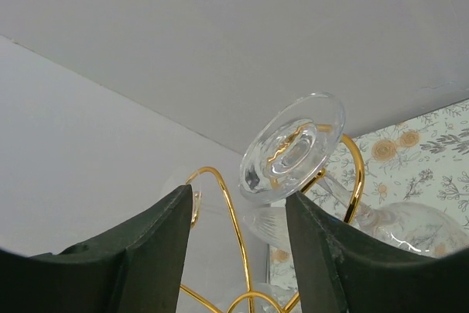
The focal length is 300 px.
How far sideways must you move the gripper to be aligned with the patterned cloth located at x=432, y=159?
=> 27.7 centimetres to the right
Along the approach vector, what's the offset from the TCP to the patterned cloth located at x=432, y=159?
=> 19.8 centimetres
